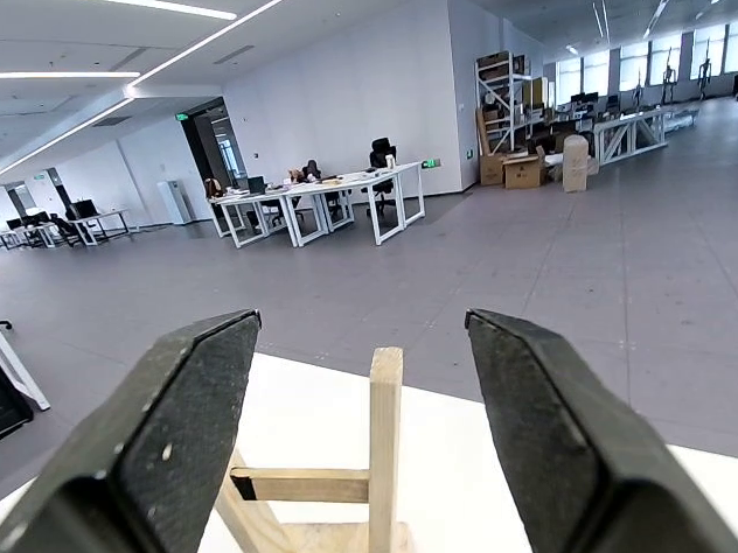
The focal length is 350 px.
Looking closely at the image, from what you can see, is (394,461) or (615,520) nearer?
(615,520)

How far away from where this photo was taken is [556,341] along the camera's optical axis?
7.0cm

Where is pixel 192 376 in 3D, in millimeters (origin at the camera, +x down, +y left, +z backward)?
(19, 34, -66)

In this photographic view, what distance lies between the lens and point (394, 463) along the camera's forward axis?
161 mm

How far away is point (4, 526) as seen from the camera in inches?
1.61

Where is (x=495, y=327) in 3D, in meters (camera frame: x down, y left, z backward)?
(0.012, -0.030, -0.084)

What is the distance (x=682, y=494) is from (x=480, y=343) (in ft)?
0.170

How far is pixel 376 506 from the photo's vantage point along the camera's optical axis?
0.171 meters

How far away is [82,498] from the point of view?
4.7 cm

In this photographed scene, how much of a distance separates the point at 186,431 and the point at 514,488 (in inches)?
2.59

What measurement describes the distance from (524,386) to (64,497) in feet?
0.248

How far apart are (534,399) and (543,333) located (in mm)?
15

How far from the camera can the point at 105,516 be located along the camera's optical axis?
0.049 meters

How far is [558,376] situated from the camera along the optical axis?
6.2 centimetres

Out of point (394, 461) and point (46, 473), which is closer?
point (46, 473)

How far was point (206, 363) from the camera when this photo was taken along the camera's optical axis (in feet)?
0.234

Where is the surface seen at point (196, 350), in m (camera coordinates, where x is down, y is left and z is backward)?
(0.015, 0.034, -0.069)

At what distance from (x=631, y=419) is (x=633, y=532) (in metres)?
0.016

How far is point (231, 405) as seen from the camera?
8.2cm
